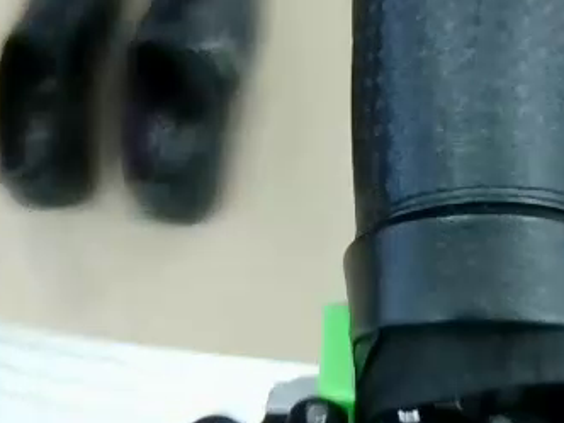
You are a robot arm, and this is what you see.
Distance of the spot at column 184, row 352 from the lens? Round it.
48 cm
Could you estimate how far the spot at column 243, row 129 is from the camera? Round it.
48 cm
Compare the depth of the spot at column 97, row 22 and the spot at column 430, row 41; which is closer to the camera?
The spot at column 430, row 41
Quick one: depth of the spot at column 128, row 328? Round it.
49 cm
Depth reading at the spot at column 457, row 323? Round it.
10 cm
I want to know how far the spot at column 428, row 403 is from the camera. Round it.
10 cm
